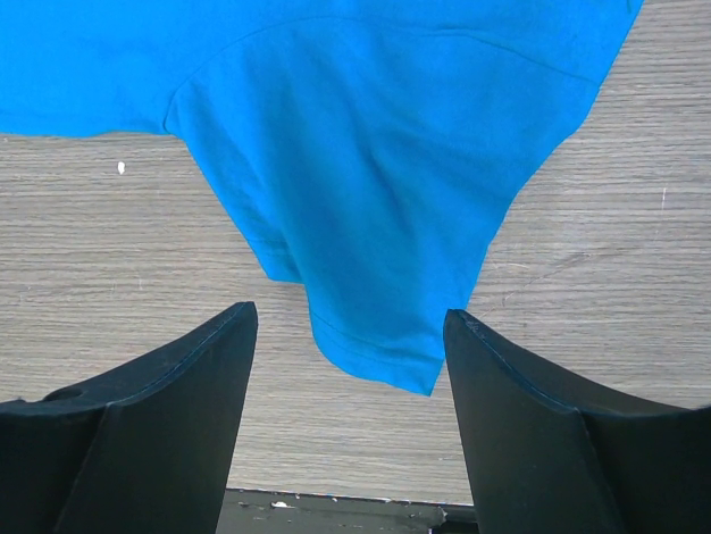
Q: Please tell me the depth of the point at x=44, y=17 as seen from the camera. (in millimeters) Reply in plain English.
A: It's about 202 mm away.
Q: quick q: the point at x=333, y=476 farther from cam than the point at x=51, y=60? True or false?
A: true
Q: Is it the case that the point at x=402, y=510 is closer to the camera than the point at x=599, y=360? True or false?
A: false
